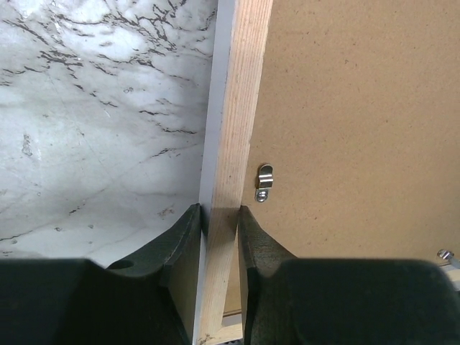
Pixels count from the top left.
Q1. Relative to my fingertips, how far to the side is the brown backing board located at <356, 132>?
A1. 7.7 centimeters right

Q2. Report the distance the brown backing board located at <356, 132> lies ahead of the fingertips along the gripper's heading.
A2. about 4.0 centimeters

